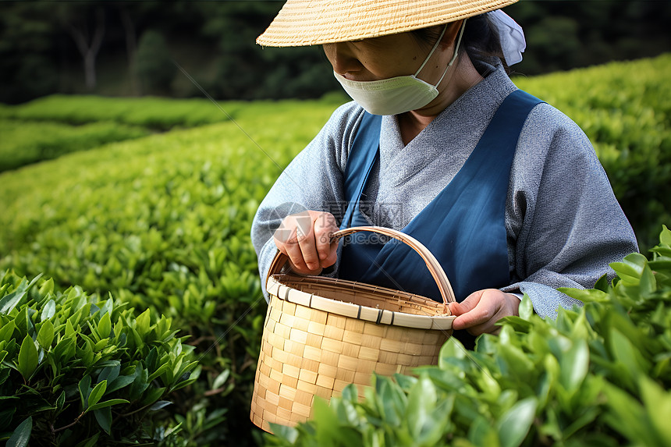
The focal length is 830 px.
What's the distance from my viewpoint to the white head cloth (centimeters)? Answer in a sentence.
Measured from the camera, the white head cloth is 122.4 centimeters away.
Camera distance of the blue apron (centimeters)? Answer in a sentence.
The scene depth at the blue apron is 114.1 centimeters.
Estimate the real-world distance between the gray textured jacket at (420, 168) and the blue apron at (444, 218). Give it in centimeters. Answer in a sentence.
The Euclidean distance from the gray textured jacket at (420, 168) to the blue apron at (444, 218) measures 9.8 centimeters.
